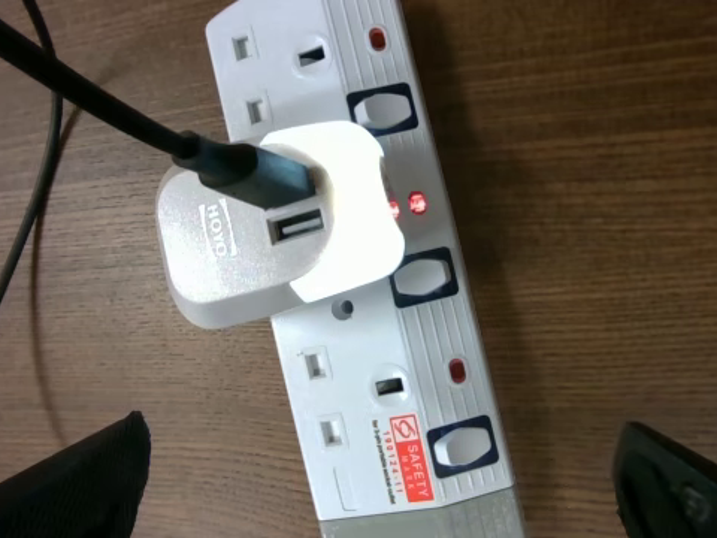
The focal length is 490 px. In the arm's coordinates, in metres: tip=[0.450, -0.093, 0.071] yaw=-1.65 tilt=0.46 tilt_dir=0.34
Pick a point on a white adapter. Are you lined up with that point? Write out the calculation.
White adapter: pixel (275, 224)
Where the gripper would land: (419, 378)
Offset right in the image ~ -0.033 m
Offset up in the image ~ 0.046 m
Image right, in the arm's axes = (cos(yaw), sin(yaw)) = (cos(-1.65), sin(-1.65)) = (-0.079, -0.997)
Image up, in the arm's axes = (-sin(yaw), cos(yaw)) = (0.997, -0.079)
Move = offset right * image right + offset up * image up = -0.033 * (-0.079, -0.997) + 0.046 * (0.997, -0.079) = (0.048, 0.029) m
New position = tip + move = (0.450, -0.093) + (0.048, 0.029) = (0.498, -0.064) m
Length of the move = sqrt(0.048**2 + 0.029**2) = 0.056 m
Lined up (within 0.02 m)? 0.056 >= 0.02, so no
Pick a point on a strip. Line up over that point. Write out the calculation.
Strip: pixel (356, 372)
Where the gripper would land: (419, 378)
Offset right in the image ~ -0.020 m
Offset up in the image ~ 0.001 m
Image right, in the arm's axes = (cos(yaw), sin(yaw)) = (cos(-1.65), sin(-1.65)) = (-0.079, -0.997)
Image up, in the arm's axes = (-sin(yaw), cos(yaw)) = (0.997, -0.079)
Move = offset right * image right + offset up * image up = -0.020 * (-0.079, -0.997) + 0.001 * (0.997, -0.079) = (0.003, 0.020) m
New position = tip + move = (0.450, -0.093) + (0.003, 0.020) = (0.453, -0.073) m
Length of the move = sqrt(0.003**2 + 0.020**2) = 0.02022 m
Lined up before the move (within 0.02 m)? 0.02022 >= 0.02, so no
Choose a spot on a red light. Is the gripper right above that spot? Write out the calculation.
Red light: pixel (418, 202)
Where the gripper would land: (419, 378)
Offset right in the image ~ 0.000 m
Offset up in the image ~ 0.055 m
Image right, in the arm's axes = (cos(yaw), sin(yaw)) = (cos(-1.65), sin(-1.65)) = (-0.079, -0.997)
Image up, in the arm's axes = (-sin(yaw), cos(yaw)) = (0.997, -0.079)
Move = offset right * image right + offset up * image up = 0.000 * (-0.079, -0.997) + 0.055 * (0.997, -0.079) = (0.055, -0.004) m
New position = tip + move = (0.450, -0.093) + (0.055, -0.004) = (0.505, -0.097) m
Length of the move = sqrt(0.055**2 + (-0.004)**2) = 0.055 m
Lined up (within 0.02 m)? 0.055 >= 0.02, so no
